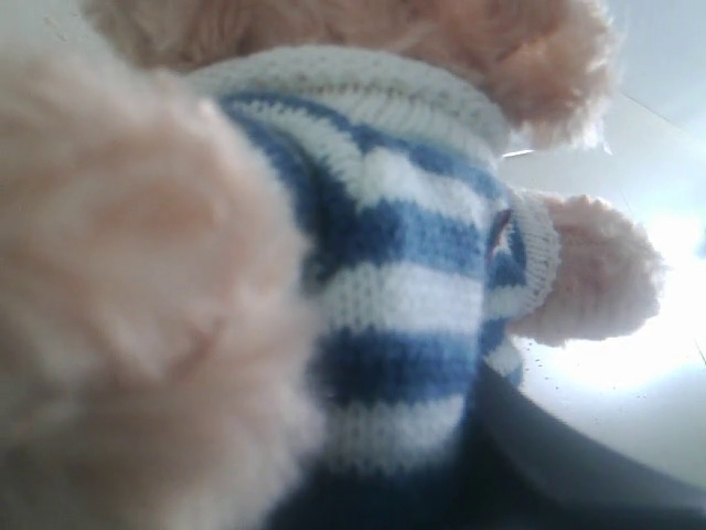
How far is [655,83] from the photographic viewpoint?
1183 millimetres

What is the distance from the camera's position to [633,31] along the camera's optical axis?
0.987 metres

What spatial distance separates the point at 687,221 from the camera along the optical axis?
1085mm

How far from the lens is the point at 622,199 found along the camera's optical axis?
0.873m

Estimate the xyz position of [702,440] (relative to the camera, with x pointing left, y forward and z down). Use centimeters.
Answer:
(-43.0, 67.0, 24.4)

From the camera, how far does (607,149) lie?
93.8 centimetres

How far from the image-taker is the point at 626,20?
95.2 centimetres

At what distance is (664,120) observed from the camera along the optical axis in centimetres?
137.7

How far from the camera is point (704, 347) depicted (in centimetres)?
81.1

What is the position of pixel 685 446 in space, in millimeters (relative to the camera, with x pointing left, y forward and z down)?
(-391, 640, 241)

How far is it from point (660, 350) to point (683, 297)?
19.3 cm

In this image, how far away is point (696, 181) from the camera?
1298mm

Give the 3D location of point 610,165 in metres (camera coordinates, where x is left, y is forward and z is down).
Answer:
(-0.433, 0.913, -0.126)
